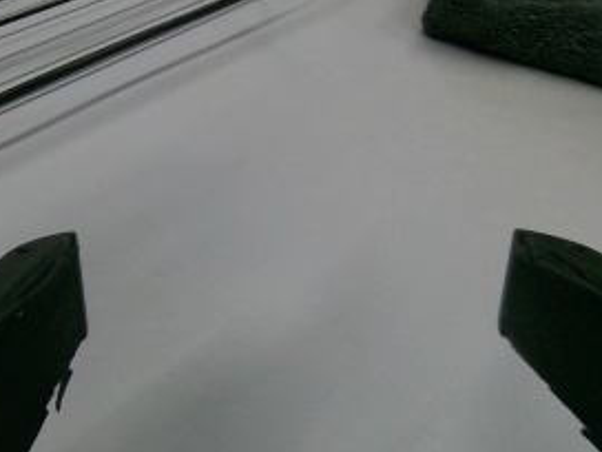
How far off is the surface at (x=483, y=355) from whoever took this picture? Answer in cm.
15 centimeters

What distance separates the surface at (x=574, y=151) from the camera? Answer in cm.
21 centimeters

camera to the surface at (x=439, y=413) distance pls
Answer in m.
0.14 meters

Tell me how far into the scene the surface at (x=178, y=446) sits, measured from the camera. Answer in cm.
12 centimeters

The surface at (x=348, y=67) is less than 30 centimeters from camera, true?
yes

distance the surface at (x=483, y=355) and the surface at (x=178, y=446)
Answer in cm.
9 centimeters

